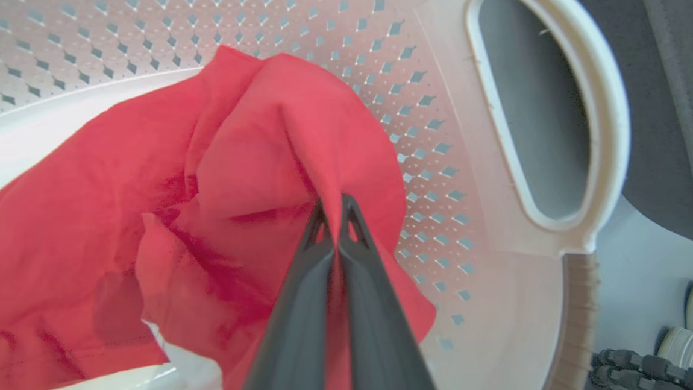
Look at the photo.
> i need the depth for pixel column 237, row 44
roughly 0.166 metres
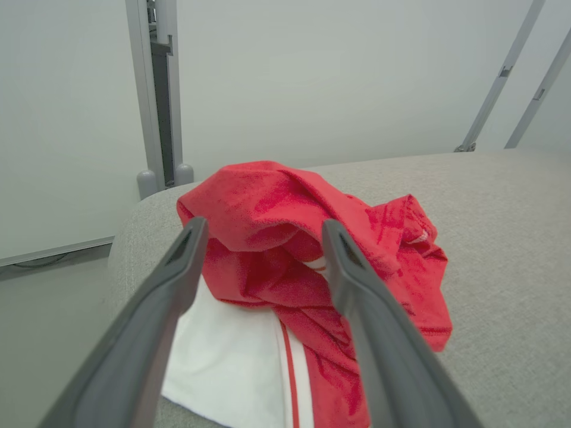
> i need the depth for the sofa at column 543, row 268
roughly 0.305 metres
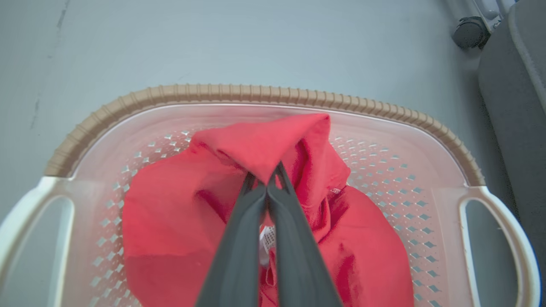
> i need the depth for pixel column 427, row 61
roughly 0.420 metres
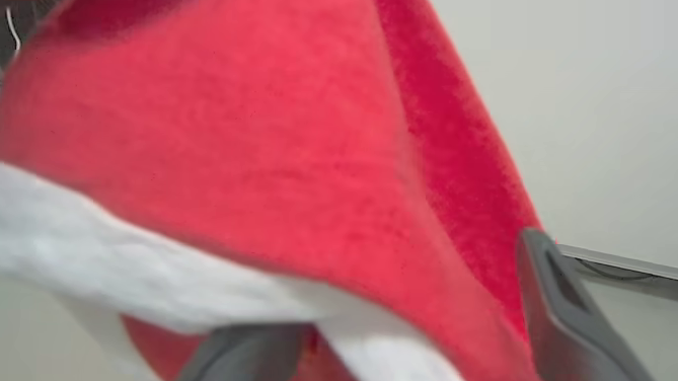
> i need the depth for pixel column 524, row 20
roughly 0.541 metres
